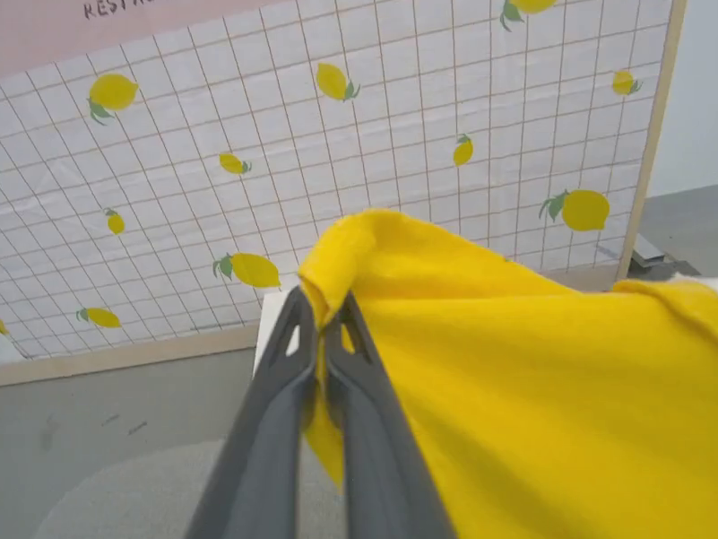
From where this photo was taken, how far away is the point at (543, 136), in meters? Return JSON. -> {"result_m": 0.725}
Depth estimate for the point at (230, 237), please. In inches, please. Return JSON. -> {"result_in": 30.3}
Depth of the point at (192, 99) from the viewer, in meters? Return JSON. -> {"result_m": 0.622}
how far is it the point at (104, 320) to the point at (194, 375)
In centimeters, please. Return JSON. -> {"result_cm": 22.2}
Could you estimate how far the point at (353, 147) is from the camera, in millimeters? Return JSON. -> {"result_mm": 698}
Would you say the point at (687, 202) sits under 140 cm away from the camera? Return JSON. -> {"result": true}
